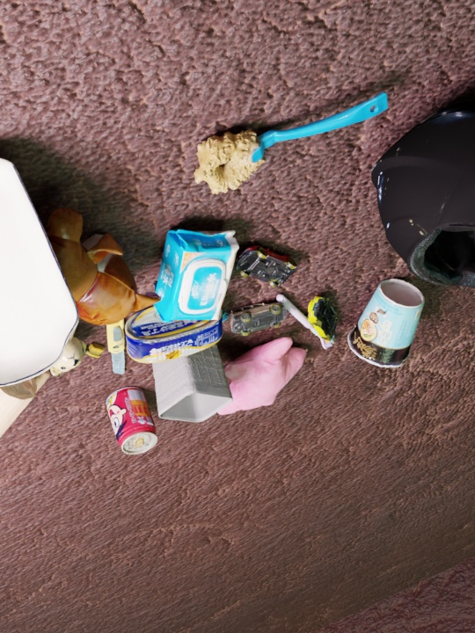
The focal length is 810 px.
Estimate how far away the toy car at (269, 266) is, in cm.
117.7
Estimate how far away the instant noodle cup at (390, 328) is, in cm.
134.8
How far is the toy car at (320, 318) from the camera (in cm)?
132.3
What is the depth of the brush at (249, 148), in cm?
99.1
